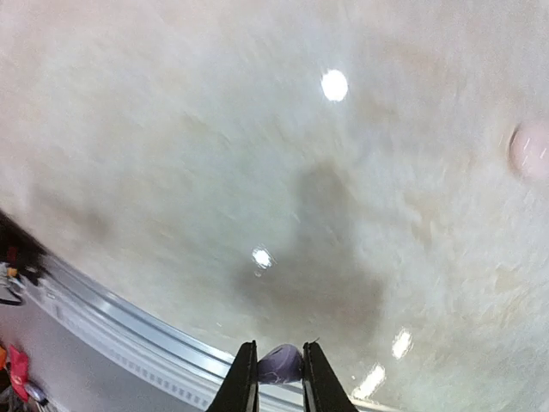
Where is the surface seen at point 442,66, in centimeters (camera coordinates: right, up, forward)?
(13.1, 10.9, 18.5)

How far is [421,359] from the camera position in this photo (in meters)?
0.246

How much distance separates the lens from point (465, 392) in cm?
24.7

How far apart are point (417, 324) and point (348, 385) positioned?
0.335ft

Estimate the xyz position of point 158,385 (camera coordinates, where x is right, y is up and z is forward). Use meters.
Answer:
(-0.156, -0.241, 0.322)

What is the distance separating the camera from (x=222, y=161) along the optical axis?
0.235 m

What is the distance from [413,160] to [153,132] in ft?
0.721

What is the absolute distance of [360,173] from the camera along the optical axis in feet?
0.713

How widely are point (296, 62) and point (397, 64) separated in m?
0.078

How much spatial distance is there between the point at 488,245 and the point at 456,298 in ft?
0.187

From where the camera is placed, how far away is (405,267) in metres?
0.228

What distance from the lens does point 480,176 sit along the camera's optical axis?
0.198 metres

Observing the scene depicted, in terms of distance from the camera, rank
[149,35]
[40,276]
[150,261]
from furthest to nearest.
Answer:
[40,276] → [150,261] → [149,35]

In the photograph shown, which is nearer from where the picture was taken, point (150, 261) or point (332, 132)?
point (332, 132)

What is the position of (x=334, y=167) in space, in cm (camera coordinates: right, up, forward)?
(4.6, 3.0, 22.0)

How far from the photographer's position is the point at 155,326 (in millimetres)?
294

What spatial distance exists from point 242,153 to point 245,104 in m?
0.039

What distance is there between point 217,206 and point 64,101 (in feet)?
0.709

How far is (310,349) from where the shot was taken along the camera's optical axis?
0.083 metres

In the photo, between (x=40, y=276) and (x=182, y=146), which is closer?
(x=182, y=146)

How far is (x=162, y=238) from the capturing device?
0.863 ft

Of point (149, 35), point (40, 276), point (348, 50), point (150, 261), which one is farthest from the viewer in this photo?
point (40, 276)

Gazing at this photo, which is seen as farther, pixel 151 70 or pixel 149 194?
pixel 149 194
